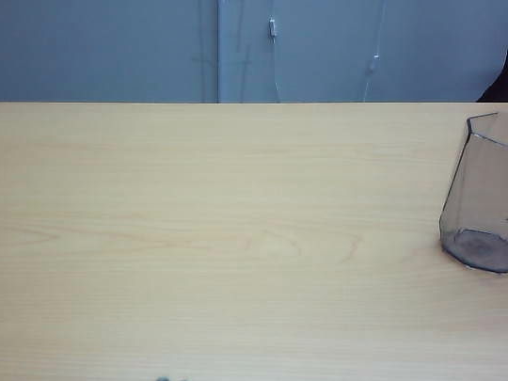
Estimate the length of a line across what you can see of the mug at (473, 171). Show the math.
Actual size ≈ 11.5 cm
Edges: (473, 117), (473, 267)
Size in pixels = 267 - 117 = 150 px
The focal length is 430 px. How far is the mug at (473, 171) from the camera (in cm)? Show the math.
Depth = focal length · actual size / size in pixels = 430 · 11.5 / 150 = 33.0 cm
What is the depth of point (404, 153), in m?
0.517
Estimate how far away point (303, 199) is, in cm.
42.8
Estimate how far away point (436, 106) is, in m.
0.659
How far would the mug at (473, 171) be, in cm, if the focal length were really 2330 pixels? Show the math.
Depth = focal length · actual size / size in pixels = 2330 · 11.5 / 150 = 178.6 cm
